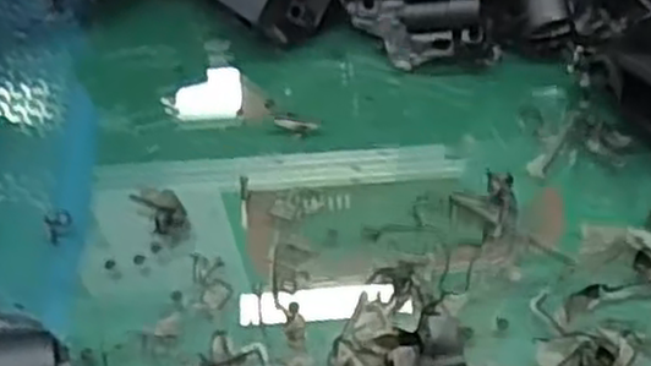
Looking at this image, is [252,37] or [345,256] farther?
[252,37]

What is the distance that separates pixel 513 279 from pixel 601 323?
0.04 meters

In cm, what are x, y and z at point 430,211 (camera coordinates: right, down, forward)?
(4.7, 1.3, 42.0)

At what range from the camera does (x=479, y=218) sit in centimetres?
41.3

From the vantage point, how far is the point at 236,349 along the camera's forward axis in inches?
15.27

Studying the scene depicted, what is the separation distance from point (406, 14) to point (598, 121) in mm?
107

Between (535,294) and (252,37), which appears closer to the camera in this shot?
(535,294)

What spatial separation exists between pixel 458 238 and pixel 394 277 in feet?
0.11

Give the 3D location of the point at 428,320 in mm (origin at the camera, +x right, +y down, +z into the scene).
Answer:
(42, 56, 381)

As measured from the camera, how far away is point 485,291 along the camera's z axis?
39.4 cm

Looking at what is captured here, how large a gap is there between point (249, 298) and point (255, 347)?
0.076 ft

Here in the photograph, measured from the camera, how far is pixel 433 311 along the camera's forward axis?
38.5 cm

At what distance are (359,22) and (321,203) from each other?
4.14 inches

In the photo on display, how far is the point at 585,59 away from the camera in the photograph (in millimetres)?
435

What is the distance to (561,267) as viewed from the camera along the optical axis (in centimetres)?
39.8

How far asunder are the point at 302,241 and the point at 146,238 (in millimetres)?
69

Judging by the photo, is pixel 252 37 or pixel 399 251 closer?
pixel 399 251

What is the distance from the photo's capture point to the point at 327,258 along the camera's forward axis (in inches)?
16.20

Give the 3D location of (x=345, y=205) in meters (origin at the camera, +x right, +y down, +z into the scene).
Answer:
(0.009, 0.010, 0.425)

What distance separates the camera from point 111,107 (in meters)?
0.54

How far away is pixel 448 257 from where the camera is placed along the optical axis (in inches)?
15.95
